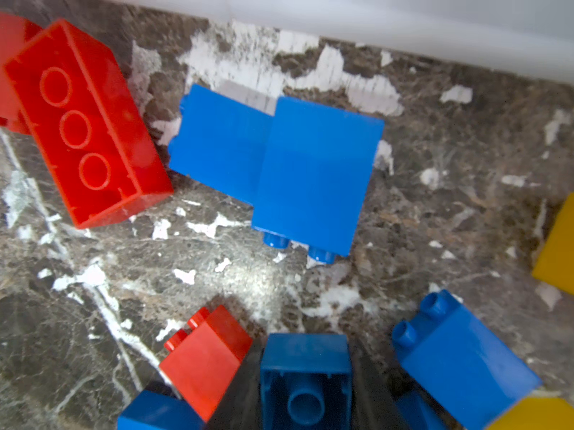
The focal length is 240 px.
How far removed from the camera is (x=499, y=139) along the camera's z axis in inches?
3.42

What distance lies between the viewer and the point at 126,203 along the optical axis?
9.4 cm

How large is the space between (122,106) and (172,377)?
0.353 feet

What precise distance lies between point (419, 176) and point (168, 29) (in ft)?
0.398

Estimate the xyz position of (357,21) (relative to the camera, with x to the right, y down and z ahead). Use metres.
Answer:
(0.019, -0.049, 0.064)

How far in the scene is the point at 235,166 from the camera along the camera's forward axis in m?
0.092

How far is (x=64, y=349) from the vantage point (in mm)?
138

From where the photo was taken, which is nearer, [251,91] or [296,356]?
[296,356]

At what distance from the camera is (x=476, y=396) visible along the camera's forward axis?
8.3 centimetres

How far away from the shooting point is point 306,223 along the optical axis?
0.073 meters

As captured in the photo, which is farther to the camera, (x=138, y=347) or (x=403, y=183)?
(x=138, y=347)

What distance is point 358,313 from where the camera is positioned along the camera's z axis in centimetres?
10.5

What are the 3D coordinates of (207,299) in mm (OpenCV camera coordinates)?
(-37, 38, 118)

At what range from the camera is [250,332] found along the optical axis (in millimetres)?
116

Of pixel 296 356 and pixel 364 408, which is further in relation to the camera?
pixel 296 356

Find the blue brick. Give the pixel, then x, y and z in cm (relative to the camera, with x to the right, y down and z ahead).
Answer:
[306, 357], at (0.7, 4.6, 8.2)

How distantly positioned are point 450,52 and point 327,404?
4.71 inches

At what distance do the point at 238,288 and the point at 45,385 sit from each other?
127 mm
